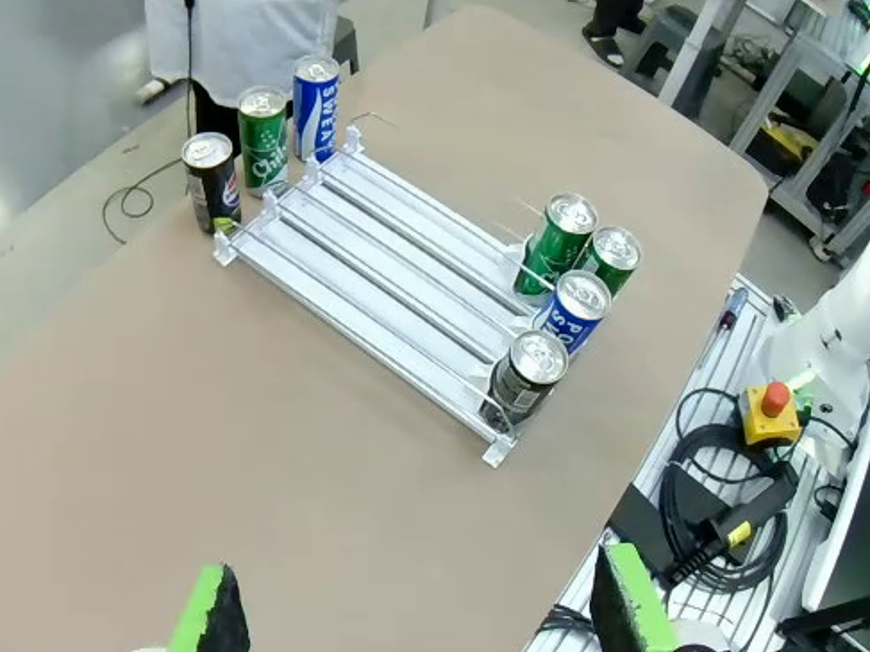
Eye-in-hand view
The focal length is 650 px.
Any idea how wide the blue can at (579, 299) is? Round it. Say it as you would aloud.

Five centimetres

How much distance separates the camera from the blue can at (579, 299)? Round it. Say it as you would aloud.

Fifty-four centimetres

